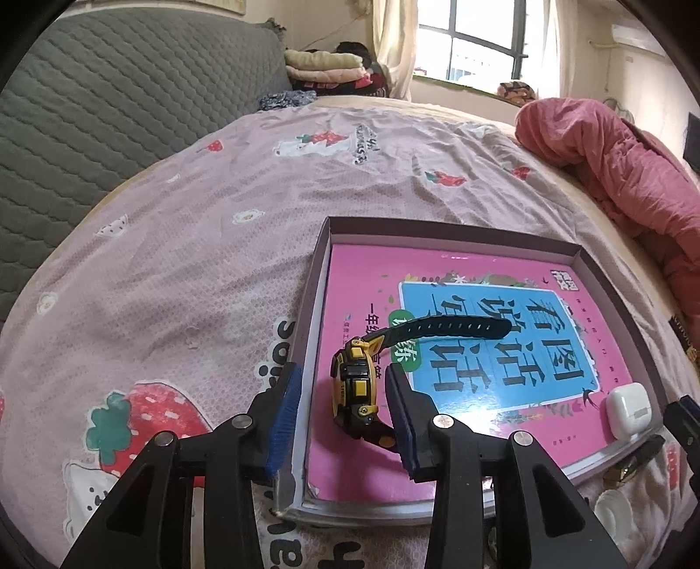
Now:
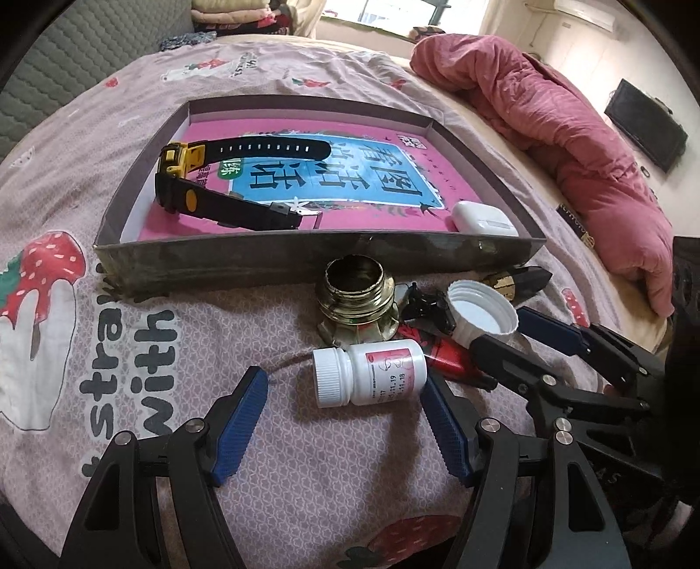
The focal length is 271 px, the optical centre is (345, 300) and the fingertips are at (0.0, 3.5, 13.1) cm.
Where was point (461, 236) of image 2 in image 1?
[615, 449]
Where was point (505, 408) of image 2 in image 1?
out of view
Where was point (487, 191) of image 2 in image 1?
[629, 349]
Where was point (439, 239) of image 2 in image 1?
[600, 460]
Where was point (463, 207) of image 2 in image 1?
[617, 397]
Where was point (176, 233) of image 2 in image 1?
[357, 461]
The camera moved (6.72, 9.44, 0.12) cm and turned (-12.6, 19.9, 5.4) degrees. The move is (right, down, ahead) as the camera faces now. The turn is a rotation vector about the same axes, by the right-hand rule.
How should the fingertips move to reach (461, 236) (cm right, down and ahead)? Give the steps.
In image 1: (615, 449)
Lens distortion: too large to triangulate
Depth by eye ≈ 14.1 cm
Right of the camera ≈ 6.6 cm
Down from the camera ≈ -3.6 cm
From the fingertips = (right, down, depth) - fingertips = (6.6, -3.6, 14.1) - (0.0, 3.5, 13.1) = (6.6, -7.1, 1.0) cm
Between the fingers? no
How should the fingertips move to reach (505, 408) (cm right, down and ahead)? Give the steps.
In image 1: out of view, so can't triangulate
Depth by eye ≈ 12.9 cm
Right of the camera ≈ 9.4 cm
Down from the camera ≈ 6.3 cm
From the fingertips = (right, down, depth) - fingertips = (9.4, 6.3, 12.9) - (0.0, 3.5, 13.1) = (9.4, 2.8, -0.2) cm
Between the fingers? no
